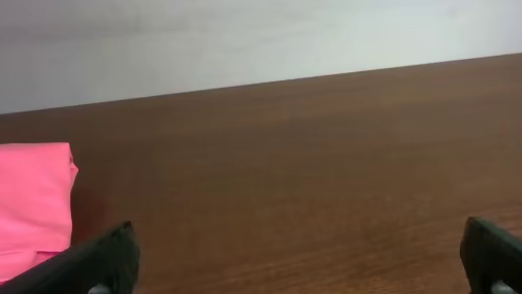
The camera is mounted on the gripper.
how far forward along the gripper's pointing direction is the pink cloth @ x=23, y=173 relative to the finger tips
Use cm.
About 19 centimetres
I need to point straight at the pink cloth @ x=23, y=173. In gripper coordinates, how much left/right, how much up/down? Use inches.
Left by 11 inches; down by 5 inches
